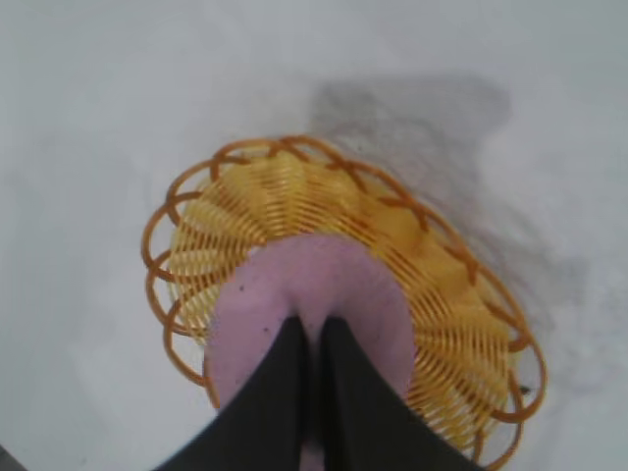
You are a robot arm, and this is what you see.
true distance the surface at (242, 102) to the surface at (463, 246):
108 mm.
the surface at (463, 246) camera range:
198 mm.
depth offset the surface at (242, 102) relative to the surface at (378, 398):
125 mm.
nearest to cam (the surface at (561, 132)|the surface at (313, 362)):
The surface at (313, 362).
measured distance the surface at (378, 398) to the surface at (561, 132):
145 mm.
